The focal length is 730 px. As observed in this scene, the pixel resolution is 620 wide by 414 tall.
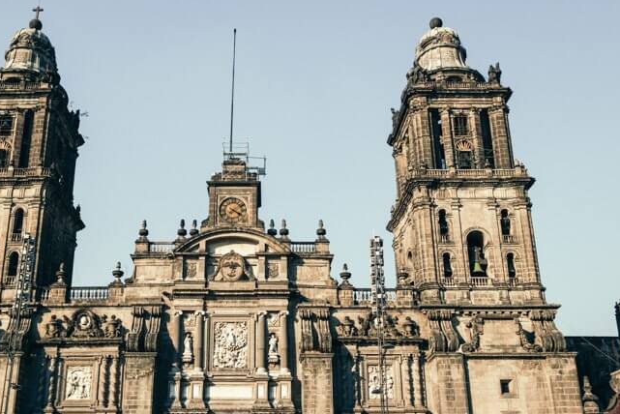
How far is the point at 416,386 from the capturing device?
128 ft

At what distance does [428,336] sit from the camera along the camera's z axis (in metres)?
40.3

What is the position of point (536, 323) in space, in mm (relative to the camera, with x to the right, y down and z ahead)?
(12325, 6401, 40896)

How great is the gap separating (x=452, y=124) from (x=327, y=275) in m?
12.9

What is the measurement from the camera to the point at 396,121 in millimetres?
51217

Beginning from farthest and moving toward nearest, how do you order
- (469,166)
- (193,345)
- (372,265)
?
(469,166) → (193,345) → (372,265)

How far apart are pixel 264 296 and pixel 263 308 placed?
25.5 inches

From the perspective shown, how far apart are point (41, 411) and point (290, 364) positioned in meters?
13.4

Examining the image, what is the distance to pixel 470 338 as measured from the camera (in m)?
40.2

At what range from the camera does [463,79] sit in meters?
48.2

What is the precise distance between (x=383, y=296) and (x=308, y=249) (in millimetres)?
11163

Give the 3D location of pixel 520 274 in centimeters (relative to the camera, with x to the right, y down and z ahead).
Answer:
(1190, 384, 4243)

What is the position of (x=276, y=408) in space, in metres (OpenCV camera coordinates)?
(-1.75, 10.39, 37.28)

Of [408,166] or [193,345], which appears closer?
[193,345]

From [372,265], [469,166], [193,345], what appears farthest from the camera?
[469,166]

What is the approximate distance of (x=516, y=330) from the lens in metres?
40.7

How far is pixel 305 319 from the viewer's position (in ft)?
130

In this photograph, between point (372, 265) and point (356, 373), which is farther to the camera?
point (356, 373)

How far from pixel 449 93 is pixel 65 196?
25532 mm

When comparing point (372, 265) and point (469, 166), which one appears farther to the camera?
point (469, 166)

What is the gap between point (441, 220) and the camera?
4406 centimetres

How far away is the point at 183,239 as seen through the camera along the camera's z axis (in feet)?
137

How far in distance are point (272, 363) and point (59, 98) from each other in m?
22.0
